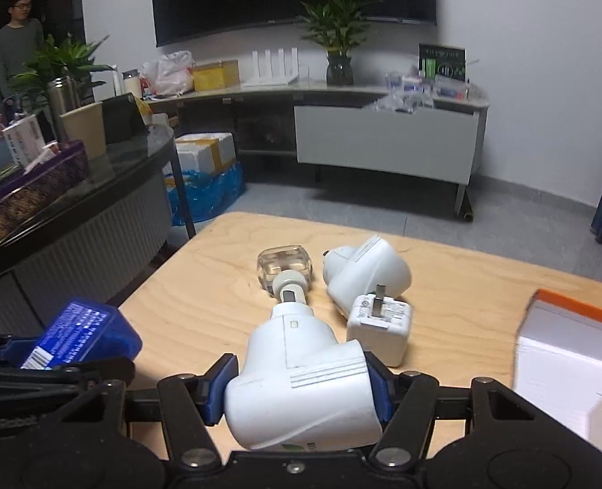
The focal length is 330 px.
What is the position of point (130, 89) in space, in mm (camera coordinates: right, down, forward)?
(-798, -761, 1321)

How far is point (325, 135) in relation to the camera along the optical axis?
3.349ft

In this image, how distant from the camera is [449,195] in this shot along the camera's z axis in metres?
1.262

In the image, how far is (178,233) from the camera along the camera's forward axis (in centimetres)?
104.8

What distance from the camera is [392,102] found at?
94.2 cm

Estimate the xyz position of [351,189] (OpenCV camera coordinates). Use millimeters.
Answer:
(200, -220, 1310)

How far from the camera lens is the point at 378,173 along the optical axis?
1442 millimetres

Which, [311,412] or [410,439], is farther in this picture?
[311,412]

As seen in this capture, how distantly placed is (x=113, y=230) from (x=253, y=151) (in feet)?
2.885

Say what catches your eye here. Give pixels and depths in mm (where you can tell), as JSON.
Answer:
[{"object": "clear bottle", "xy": [283, 264]}, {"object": "open white box", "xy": [580, 361]}, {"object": "white plug-in heater", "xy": [303, 383], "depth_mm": 92}, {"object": "white charger", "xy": [379, 329], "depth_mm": 185}]

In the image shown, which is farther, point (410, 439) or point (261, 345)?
point (261, 345)

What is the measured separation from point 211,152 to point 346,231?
902 millimetres

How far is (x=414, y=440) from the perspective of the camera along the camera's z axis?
2.25 inches

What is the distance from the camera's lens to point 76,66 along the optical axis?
0.564m

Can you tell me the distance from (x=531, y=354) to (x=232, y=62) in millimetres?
1523

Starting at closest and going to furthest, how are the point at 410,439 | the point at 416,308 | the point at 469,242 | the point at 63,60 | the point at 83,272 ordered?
the point at 410,439 < the point at 416,308 < the point at 83,272 < the point at 63,60 < the point at 469,242

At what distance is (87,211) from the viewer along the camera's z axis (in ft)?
1.196

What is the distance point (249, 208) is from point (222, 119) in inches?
14.94
